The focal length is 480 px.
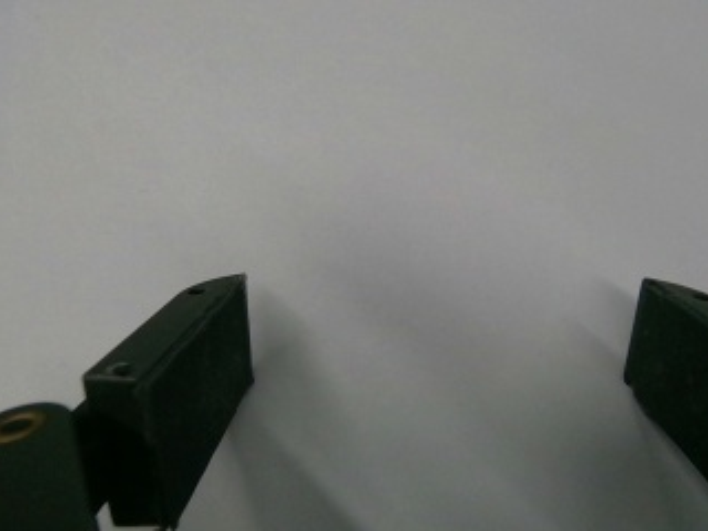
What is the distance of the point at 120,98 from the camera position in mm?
148

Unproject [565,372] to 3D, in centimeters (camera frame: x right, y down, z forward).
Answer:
(4.6, 2.3, 10.1)

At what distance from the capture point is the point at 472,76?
144mm

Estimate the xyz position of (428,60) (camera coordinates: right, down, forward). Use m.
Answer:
(0.023, -0.064, 0.148)

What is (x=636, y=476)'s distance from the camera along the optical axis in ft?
0.297

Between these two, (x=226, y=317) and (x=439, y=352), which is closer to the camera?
(x=226, y=317)

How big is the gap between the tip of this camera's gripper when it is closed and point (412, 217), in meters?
0.021

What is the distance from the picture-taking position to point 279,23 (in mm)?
160

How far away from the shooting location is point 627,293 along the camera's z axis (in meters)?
0.108

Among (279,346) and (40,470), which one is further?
(279,346)

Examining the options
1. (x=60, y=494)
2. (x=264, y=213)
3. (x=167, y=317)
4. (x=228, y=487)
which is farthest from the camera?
(x=264, y=213)

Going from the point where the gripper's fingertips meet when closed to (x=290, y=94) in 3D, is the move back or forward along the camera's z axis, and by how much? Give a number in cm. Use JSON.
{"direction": "forward", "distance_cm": 3.3}

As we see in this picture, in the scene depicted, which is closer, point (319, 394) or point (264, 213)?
point (319, 394)

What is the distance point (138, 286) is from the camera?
0.383ft

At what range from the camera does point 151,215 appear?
0.416 feet

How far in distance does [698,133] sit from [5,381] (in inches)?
7.24

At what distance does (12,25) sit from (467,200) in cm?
16.1

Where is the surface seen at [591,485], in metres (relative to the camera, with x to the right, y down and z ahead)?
(0.047, 0.043, 0.090)

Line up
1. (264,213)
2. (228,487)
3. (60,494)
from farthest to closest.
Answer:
(264,213)
(228,487)
(60,494)

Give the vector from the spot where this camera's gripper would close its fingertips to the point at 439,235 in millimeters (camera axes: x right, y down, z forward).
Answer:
(4, -14, 7)

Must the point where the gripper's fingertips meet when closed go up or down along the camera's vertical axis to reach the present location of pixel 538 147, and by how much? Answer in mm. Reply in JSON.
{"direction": "up", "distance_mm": 39}

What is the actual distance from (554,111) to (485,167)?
1.17 inches

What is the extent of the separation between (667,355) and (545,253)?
4.4cm

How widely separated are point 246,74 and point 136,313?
8.0cm

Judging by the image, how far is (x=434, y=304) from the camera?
110 millimetres

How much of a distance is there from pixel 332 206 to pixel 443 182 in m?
0.030

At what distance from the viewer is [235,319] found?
0.274ft
